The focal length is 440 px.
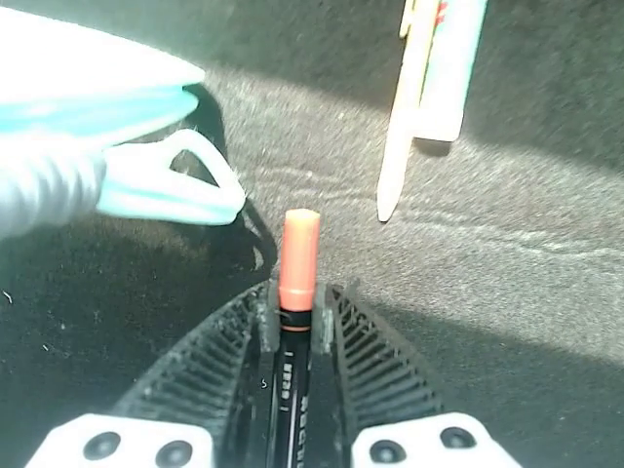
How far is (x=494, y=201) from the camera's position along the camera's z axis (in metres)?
0.231

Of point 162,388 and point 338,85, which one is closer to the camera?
point 162,388

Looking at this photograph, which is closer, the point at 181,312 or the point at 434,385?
the point at 434,385

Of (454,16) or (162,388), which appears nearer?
(162,388)

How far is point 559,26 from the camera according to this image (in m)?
0.215

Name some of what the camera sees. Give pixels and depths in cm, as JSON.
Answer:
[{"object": "orange cap", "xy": [299, 255], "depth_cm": 13.3}, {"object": "white glue stick", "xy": [453, 68], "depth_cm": 21.3}, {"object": "yellow pen", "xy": [402, 128], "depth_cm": 22.3}]

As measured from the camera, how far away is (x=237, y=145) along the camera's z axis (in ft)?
0.740

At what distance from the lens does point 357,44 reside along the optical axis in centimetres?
21.6

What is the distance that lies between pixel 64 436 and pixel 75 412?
0.738ft

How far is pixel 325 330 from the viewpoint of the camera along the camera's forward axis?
125mm

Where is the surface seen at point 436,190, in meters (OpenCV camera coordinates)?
(0.059, -0.023, 0.230)

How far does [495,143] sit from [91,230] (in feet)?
0.715

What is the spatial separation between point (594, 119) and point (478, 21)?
77mm

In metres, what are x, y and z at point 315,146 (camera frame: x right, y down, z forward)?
(-0.004, -0.045, 0.226)

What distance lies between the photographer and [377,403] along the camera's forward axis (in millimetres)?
90

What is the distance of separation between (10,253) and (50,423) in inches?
4.21

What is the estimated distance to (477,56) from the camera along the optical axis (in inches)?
8.56

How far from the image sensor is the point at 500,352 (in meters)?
0.249
